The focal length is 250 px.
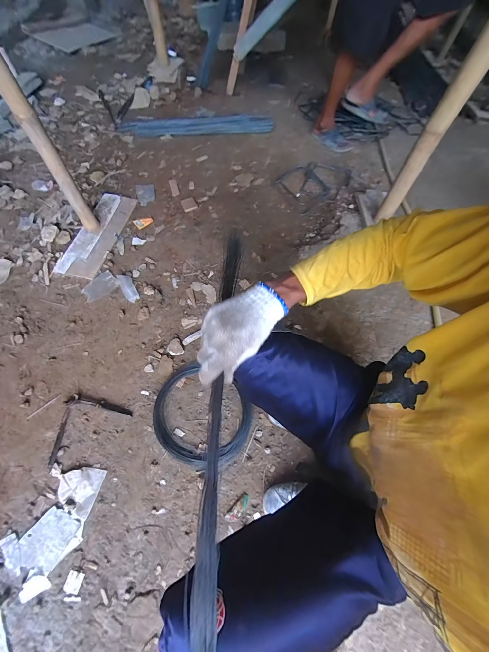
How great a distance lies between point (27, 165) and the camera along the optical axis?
1.541 metres

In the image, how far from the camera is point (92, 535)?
0.690m

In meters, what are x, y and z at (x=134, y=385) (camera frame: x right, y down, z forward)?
(-0.381, 0.207, 0.877)

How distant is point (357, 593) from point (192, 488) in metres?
0.515

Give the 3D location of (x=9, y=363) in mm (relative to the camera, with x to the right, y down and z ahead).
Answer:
(-841, 133, 905)

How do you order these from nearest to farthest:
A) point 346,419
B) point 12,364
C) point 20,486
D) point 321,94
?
point 346,419
point 20,486
point 12,364
point 321,94

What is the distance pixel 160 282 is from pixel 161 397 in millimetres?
492

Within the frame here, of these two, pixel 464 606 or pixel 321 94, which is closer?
pixel 464 606

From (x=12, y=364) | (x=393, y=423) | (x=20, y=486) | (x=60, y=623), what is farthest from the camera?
(x=12, y=364)

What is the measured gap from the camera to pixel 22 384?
86.3 centimetres

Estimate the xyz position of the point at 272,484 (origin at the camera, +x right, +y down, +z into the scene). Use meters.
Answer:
(0.080, 0.461, 0.736)

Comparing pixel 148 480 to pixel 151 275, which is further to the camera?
pixel 151 275

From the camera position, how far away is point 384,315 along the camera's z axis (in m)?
0.917

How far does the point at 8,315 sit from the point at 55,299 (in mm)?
172

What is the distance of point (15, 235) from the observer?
120.0 centimetres

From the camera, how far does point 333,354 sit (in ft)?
1.733

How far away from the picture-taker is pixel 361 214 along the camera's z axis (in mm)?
1163

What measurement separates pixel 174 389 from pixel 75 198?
89.4cm

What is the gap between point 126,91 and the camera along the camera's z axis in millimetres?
2001

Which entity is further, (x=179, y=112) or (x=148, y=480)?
(x=179, y=112)

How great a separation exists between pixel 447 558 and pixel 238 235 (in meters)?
1.149

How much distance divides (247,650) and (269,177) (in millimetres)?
1665

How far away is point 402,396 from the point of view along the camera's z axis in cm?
37.3
